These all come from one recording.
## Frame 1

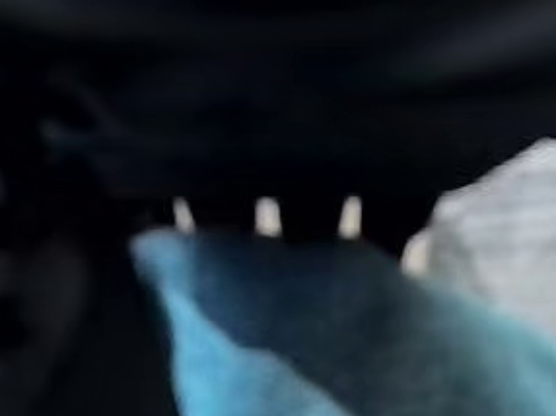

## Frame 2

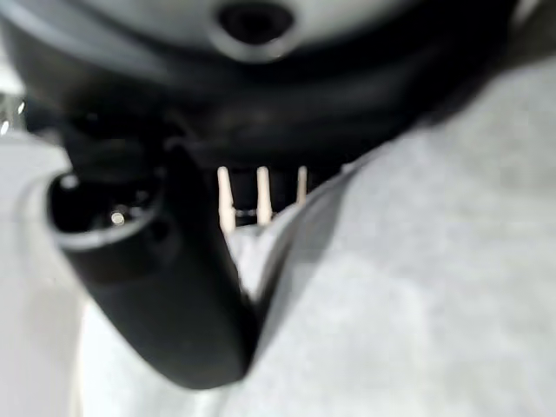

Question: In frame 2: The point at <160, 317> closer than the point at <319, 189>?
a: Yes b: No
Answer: a

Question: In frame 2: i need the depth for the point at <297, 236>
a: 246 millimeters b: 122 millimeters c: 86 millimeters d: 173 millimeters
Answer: c

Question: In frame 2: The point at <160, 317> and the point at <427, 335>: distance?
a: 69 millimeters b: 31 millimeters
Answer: a

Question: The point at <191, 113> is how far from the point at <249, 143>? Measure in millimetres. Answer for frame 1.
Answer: 9 millimeters

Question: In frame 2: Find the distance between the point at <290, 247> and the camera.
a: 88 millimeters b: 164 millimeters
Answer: a

